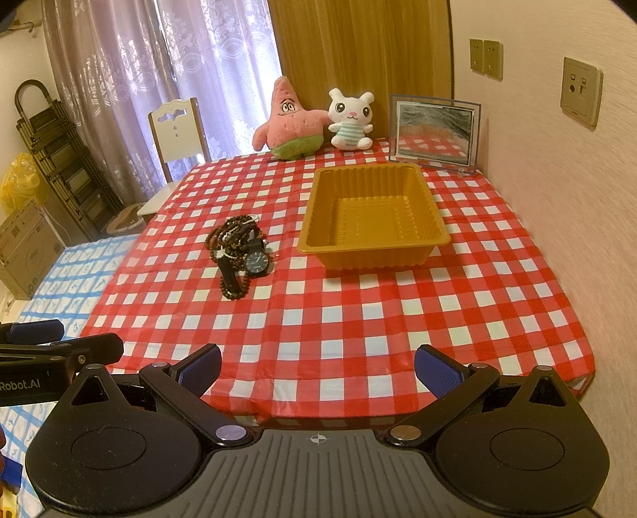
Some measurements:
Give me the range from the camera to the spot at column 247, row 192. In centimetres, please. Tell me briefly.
68.7 cm or so.
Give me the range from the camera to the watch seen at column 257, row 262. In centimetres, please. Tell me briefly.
47.2 cm or so.
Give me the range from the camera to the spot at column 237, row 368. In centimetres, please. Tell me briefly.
34.8 cm or so.
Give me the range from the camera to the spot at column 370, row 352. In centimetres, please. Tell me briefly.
33.8 cm or so.
